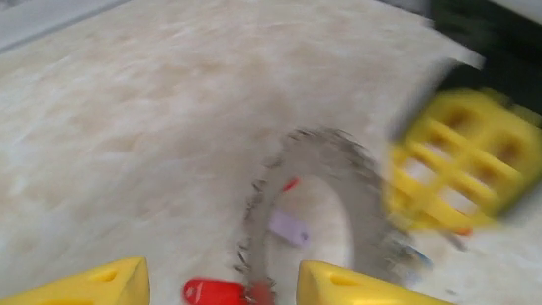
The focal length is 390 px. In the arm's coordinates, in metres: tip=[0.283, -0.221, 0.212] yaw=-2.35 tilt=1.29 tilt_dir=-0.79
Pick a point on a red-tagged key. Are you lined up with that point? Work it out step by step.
Red-tagged key: pixel (202, 293)
Going straight down, the gripper lands: below the picture
Error right in the picture ~ -0.007 m
Error up in the picture ~ 0.088 m
Picture right, in the arm's axes = (cos(yaw), sin(yaw)) = (cos(-2.35), sin(-2.35)) = (-0.703, -0.711)
Picture up, in the arm's axes = (-sin(yaw), cos(yaw)) = (0.711, -0.703)
Move = error right * picture right + error up * picture up = -0.007 * (-0.703, -0.711) + 0.088 * (0.711, -0.703) = (0.067, -0.057) m
Goal = tip + move = (0.283, -0.221) + (0.067, -0.057) = (0.350, -0.278) m
Distance to move = sqrt(0.067**2 + (-0.057)**2) = 0.088 m
Lined up (within 0.02 m)? 0.088 >= 0.02, so no
